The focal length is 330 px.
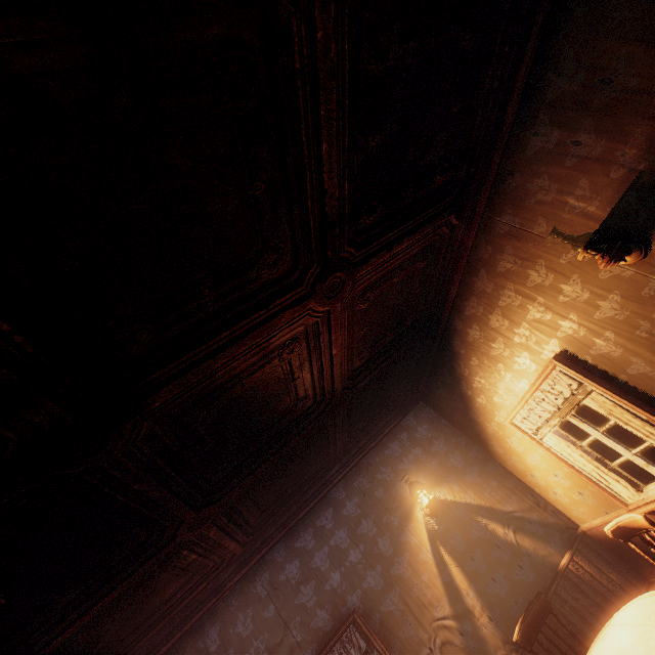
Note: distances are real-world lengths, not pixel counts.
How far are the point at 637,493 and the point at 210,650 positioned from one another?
551 cm

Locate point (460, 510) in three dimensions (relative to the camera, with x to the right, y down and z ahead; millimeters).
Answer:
(2053, 2830, 5074)

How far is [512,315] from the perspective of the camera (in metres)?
3.86

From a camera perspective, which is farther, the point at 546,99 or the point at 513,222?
the point at 513,222

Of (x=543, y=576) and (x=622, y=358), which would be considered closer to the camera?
(x=622, y=358)

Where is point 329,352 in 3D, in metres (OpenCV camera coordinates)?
(0.02, 0.25, 3.21)

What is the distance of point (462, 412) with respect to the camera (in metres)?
5.58

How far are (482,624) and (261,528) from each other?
10.2ft

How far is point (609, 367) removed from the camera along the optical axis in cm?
333

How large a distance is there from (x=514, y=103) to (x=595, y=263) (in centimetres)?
155

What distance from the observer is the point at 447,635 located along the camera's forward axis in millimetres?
4141

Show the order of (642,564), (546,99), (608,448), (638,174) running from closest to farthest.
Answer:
(638,174) → (546,99) → (642,564) → (608,448)

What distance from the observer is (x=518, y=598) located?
4352mm

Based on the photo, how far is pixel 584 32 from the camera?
7.40ft

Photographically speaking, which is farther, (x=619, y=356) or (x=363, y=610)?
(x=363, y=610)

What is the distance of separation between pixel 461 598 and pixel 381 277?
14.6 feet

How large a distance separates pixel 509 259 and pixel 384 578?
14.8ft

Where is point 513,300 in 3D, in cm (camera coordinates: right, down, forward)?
(212, -31, 374)

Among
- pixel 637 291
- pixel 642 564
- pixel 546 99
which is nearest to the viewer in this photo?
pixel 546 99

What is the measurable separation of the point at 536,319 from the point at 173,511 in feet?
13.5

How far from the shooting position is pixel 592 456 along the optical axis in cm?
1476

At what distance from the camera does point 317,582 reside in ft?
14.9

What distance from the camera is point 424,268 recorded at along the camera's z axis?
12.0 ft
